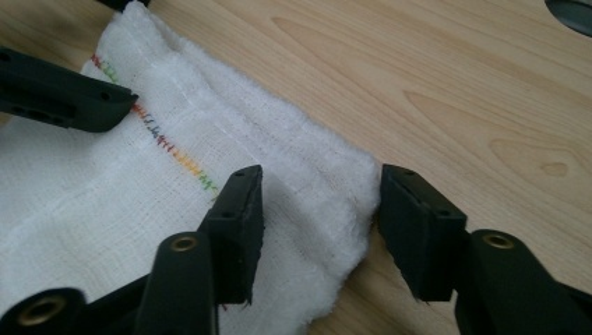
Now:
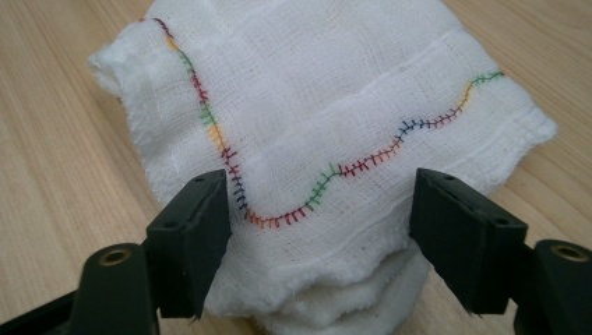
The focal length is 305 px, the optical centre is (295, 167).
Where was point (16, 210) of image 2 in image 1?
out of view
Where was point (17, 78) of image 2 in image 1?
out of view
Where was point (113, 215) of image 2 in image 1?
out of view
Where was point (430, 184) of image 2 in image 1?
on the gripper
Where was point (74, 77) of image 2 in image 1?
out of view
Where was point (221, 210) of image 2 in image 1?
on the gripper
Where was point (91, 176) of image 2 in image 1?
out of view
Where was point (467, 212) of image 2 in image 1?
on the gripper
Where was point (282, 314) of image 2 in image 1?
out of view
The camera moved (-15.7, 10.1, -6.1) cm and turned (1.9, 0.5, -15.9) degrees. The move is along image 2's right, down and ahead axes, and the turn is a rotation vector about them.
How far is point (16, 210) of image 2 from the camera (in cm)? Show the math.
Match in image 1: out of view, so can't triangulate
Estimated depth ≈ 10.8 cm
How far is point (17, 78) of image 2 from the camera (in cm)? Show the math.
Match in image 1: out of view, so can't triangulate
Estimated depth ≈ 13.3 cm
